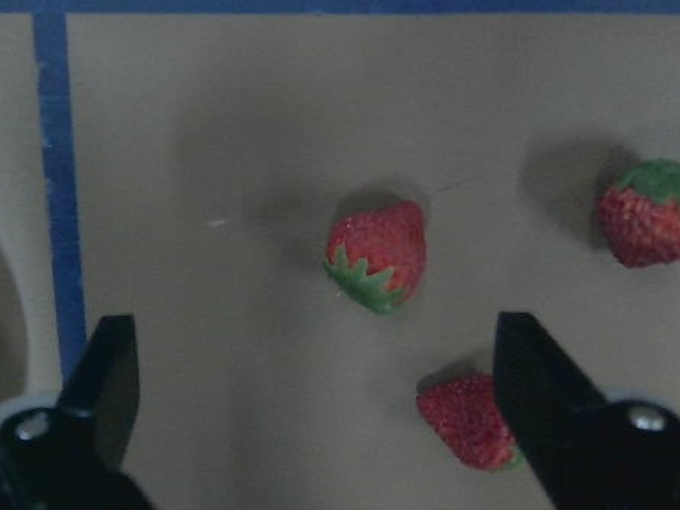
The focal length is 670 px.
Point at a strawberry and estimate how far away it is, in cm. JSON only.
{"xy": [653, 212], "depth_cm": 20.4}
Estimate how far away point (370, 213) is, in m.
0.215
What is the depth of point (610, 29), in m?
0.211
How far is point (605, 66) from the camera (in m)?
0.215
